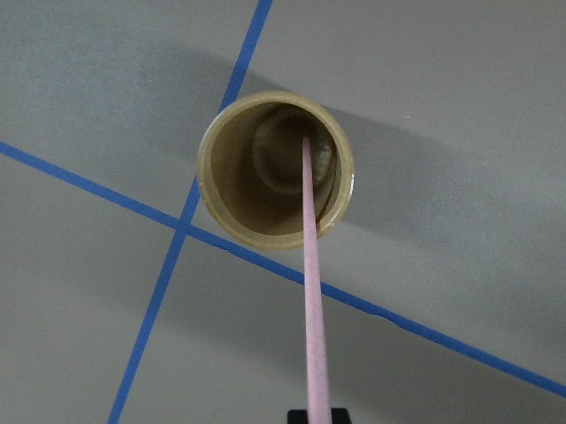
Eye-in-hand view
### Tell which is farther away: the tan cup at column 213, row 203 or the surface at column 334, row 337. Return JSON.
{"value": "surface at column 334, row 337"}

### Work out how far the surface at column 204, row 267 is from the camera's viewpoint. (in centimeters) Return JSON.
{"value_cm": 35.9}

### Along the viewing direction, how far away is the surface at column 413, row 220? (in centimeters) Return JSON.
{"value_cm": 33.2}

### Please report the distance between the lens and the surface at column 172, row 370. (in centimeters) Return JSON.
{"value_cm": 38.4}

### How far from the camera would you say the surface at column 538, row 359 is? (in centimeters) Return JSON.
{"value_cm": 34.5}

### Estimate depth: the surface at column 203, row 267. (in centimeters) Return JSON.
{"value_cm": 35.9}

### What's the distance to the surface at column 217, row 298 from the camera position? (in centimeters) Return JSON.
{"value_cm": 36.4}

